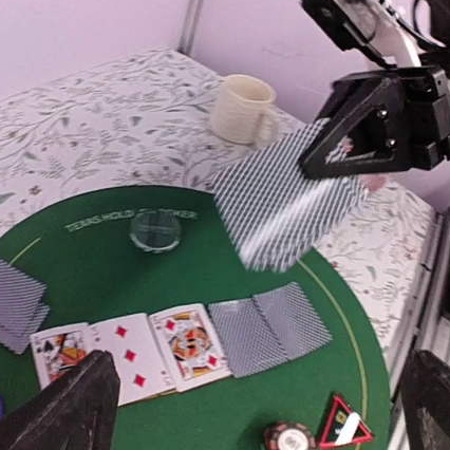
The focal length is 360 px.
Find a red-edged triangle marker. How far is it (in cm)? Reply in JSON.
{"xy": [340, 410], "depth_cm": 31.8}
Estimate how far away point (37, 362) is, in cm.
26.4
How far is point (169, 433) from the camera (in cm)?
26.3
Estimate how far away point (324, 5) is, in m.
0.211
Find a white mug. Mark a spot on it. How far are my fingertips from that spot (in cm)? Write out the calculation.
Where the fingertips would meet: pixel (260, 374), depth: about 9.4 cm
White mug: pixel (242, 114), depth: about 56.1 cm
Ahead = object depth - fingertip depth = 56.1 - 9.4 = 46.7 cm
Right of the fingertips: about -2.7 cm
Down from the fingertips: about -17.4 cm
Straight-line distance = sqrt(ahead^2 + right^2 + down^2) = sqrt(46.7^2 + (-2.7)^2 + (-17.4)^2) = 49.9 cm
